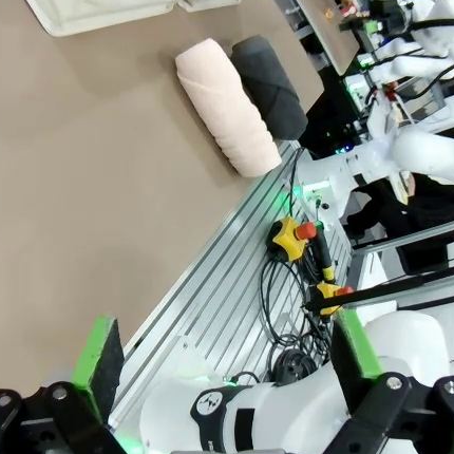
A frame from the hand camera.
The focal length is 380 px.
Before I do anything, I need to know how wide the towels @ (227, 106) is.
75 millimetres
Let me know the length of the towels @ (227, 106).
211 millimetres
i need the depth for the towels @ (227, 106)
522 millimetres
